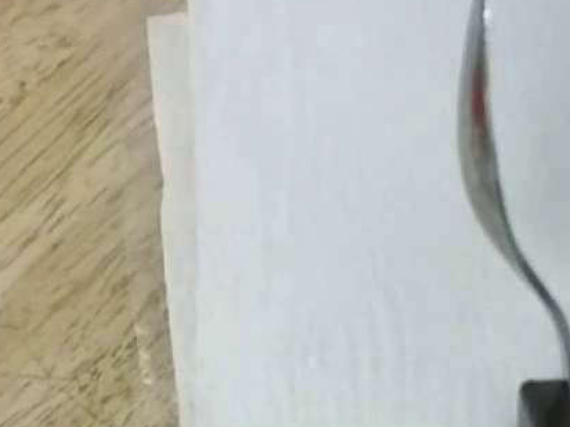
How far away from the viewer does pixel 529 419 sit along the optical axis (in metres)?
0.152

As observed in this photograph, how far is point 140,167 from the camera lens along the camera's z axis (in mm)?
262

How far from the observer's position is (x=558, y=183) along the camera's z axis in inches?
9.29

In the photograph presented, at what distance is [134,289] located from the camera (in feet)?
0.846

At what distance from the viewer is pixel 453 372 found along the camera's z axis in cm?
23.4

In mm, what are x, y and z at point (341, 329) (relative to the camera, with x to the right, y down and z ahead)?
(13, 28, 240)

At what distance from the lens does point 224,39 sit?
254mm

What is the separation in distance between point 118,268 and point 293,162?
2.07 inches

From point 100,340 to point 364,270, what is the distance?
0.228 feet

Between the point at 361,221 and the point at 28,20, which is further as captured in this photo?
the point at 28,20

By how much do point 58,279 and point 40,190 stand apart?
0.076 feet

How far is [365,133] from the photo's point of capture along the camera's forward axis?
24.5cm

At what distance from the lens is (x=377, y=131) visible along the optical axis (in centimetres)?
24.4

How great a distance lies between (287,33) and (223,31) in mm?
16

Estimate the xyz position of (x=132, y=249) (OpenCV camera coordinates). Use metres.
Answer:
(-0.038, 0.009, 0.260)

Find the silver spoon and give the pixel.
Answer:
[482, 170]
